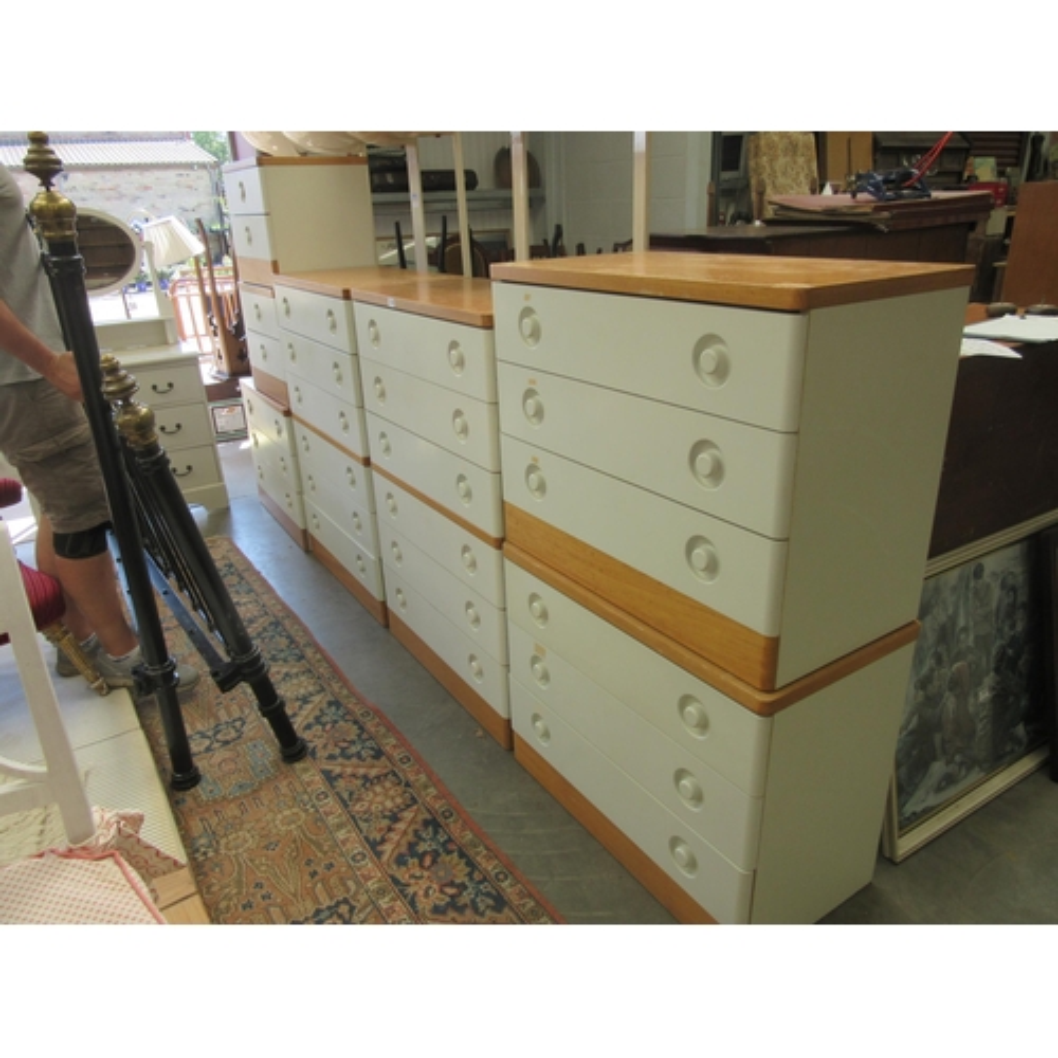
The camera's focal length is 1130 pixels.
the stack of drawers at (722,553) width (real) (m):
0.8
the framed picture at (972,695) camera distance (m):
2.7
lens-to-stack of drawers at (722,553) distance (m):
2.0
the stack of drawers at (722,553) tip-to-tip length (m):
1.2
